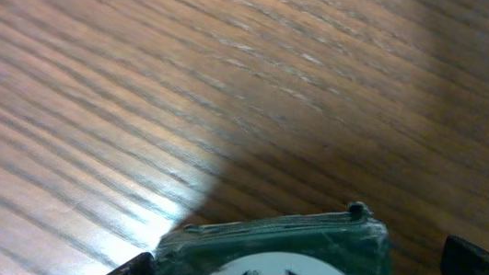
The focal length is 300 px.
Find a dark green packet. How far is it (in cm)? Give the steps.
Pixel: (289, 272)
Edges: (157, 266), (390, 266)
Size in the image = 390 - 157 = 233 px
Physical size: about 5.9 cm
Depth = focal length * physical size / size in the image = 300 * 5.9 / 233 = 7.6 cm
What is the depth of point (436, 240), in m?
0.099
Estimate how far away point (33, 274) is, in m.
0.107
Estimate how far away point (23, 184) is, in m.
0.104
